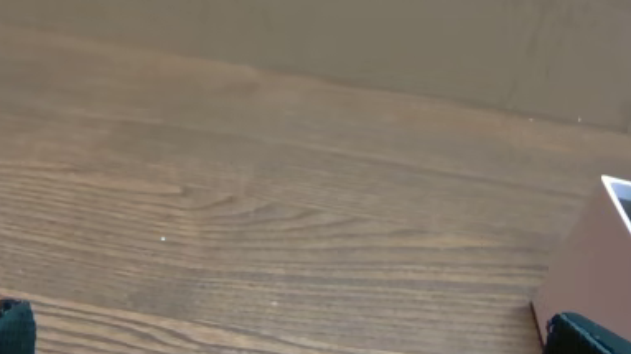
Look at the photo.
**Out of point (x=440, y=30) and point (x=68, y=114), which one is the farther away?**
point (x=440, y=30)

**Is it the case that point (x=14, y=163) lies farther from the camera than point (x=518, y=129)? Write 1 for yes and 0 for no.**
0

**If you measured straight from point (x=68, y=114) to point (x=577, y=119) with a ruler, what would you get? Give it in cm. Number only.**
55.1

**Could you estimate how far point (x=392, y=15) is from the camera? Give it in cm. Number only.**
56.9

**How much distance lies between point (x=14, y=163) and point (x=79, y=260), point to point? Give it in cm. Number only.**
12.1

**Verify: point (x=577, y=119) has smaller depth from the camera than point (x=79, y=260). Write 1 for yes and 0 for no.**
0

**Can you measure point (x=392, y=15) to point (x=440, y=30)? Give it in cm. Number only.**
5.5

